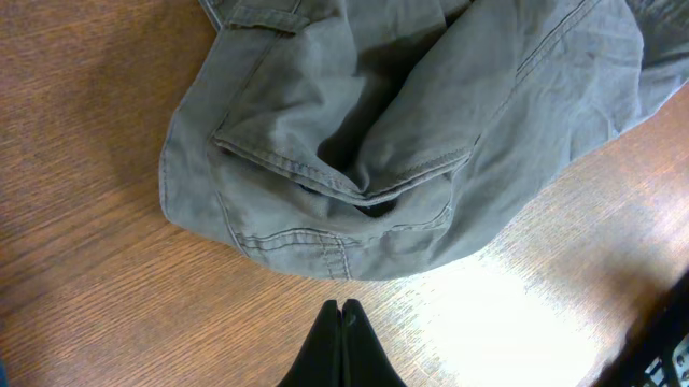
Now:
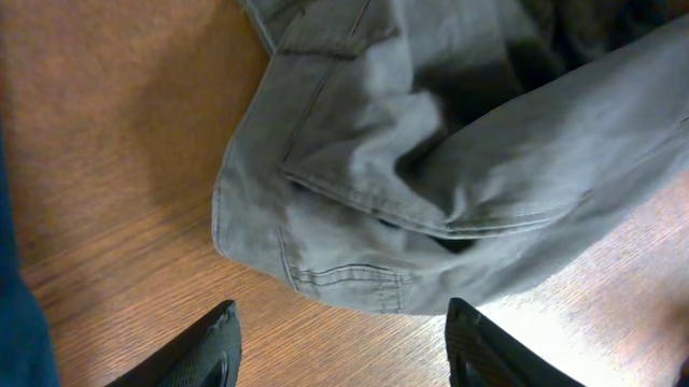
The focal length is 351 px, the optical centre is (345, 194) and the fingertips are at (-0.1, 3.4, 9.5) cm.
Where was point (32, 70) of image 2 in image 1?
out of view
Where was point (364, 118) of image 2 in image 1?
[294, 93]
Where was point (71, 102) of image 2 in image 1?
[5, 86]
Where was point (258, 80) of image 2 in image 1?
[205, 55]
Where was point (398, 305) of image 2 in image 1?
[344, 270]
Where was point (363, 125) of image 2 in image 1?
[293, 99]
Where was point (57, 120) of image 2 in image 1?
out of view
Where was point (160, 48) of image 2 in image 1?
[103, 31]
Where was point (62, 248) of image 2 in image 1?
[3, 238]
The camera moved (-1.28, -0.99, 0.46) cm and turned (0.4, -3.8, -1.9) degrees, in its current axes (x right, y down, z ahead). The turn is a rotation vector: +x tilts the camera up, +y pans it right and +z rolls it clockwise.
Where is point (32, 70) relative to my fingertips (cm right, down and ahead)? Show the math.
In image 1: out of view, so can't triangulate
Depth by eye ≈ 16.4 cm
Right of the camera ≈ -14.8 cm
Down from the camera ≈ -5.9 cm
From the fingertips = (right, down, depth) - fingertips = (-14.8, -5.9, 16.4) - (-0.1, 3.4, 9.5) = (-14.7, -9.3, 6.9) cm
Between the fingers? no
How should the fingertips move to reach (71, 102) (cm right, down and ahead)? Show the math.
In image 1: (5, 86)
Lens distortion: small
Corrected for the turn = (5, 86) rotated by (-0.4, 3.8, 1.9) degrees = (52, 85)
Parallax in x = 52 - 71 = -19 px
Pixels from centre = 52 - 345 = -293 px
Depth = (focal length × move right - pixels from centre × move ahead) / parallax = (351 × (-1.28) - (-293) × 0.46) / (-19) = (-449.28 - (-134.78)) / (-19) = -314.5 / (-19) = 16.6 cm
Right of the camera ≈ -13.2 cm
Down from the camera ≈ -4.4 cm
From the fingertips = (right, down, depth) - fingertips = (-13.2, -4.4, 16.6) - (-0.1, 3.4, 9.5) = (-13.1, -7.8, 7.1) cm
Between the fingers? no
